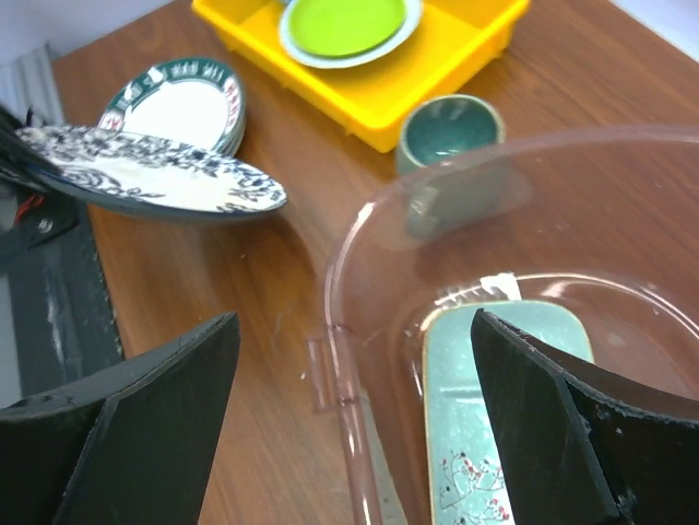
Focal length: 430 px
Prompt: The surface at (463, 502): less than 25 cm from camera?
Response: Nope

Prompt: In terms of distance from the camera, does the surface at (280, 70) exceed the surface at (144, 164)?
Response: Yep

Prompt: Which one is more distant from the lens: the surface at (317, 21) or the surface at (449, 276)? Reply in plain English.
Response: The surface at (317, 21) lies farther out.

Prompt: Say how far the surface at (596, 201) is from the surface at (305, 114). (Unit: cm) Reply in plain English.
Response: Approximately 35.9 cm.

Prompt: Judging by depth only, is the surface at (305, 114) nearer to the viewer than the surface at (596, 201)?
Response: Nope

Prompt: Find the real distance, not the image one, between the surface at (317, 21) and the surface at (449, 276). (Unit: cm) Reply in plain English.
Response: ~38.2 cm

